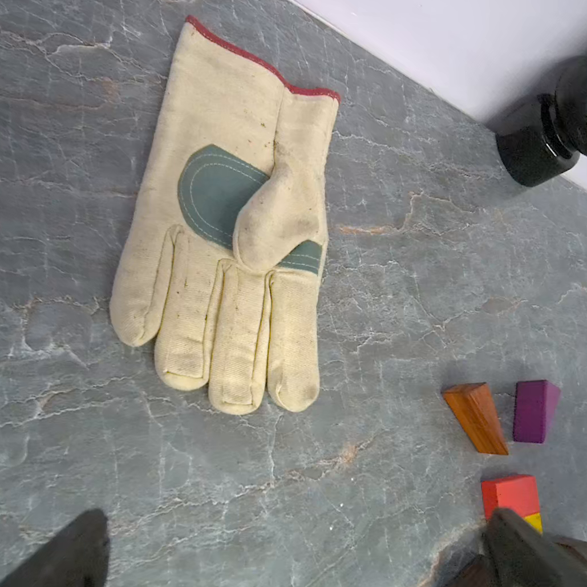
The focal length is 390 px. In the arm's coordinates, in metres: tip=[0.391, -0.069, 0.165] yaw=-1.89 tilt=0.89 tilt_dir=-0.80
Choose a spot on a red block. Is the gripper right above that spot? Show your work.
Red block: pixel (510, 493)
Spot straight below the gripper: (161, 478)
Error right in the picture ≈ 0.298 m
Error up in the picture ≈ -0.024 m
Picture right, in the arm's axes = (cos(yaw), sin(yaw)) = (cos(-1.89), sin(-1.89)) = (-0.314, -0.949)
Picture up, in the arm's axes = (-sin(yaw), cos(yaw)) = (0.949, -0.314)
Move = error right × picture right + error up × picture up = 0.298 × (-0.314, -0.949) + (-0.024) × (0.949, -0.314) = (-0.116, -0.275) m
New position = tip + move = (0.391, -0.069) + (-0.116, -0.275) = (0.275, -0.344) m
Distance to move = √((-0.116)² + (-0.275)²) = 0.298 m
Lined up (within 0.02 m)? 0.298 ≥ 0.02, so no
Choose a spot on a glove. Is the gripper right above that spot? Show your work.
Glove: pixel (218, 279)
Spot straight below the gripper: (161, 478)
Error right in the picture ≈ 0.022 m
Error up in the picture ≈ 0.113 m
Picture right, in the arm's axes = (cos(yaw), sin(yaw)) = (cos(-1.89), sin(-1.89)) = (-0.314, -0.949)
Picture up, in the arm's axes = (-sin(yaw), cos(yaw)) = (0.949, -0.314)
Move = error right × picture right + error up × picture up = 0.022 × (-0.314, -0.949) + 0.113 × (0.949, -0.314) = (0.100, -0.056) m
New position = tip + move = (0.391, -0.069) + (0.100, -0.056) = (0.491, -0.125) m
Distance to move = √(0.100² + (-0.056)²) = 0.115 m
Lined up (within 0.02 m)? 0.115 ≥ 0.02, so no
